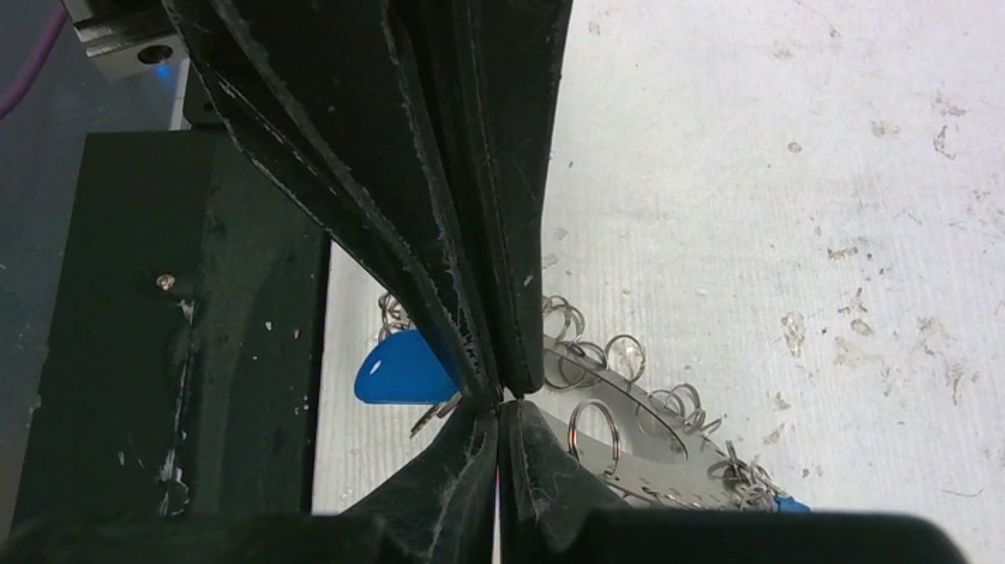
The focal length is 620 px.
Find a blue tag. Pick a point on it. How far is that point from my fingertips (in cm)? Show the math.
Where the fingertips would meet: pixel (497, 412), depth: about 14.9 cm
Blue tag: pixel (402, 377), depth: about 15.3 cm
Ahead = object depth - fingertip depth = 15.3 - 14.9 = 0.4 cm
Right of the fingertips: about -2.3 cm
Down from the fingertips: about -0.8 cm
Distance = sqrt(ahead^2 + right^2 + down^2) = sqrt(0.4^2 + (-2.3)^2 + (-0.8)^2) = 2.5 cm
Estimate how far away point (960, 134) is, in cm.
31.8
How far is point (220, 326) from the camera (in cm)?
29.9
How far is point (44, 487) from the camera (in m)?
0.280
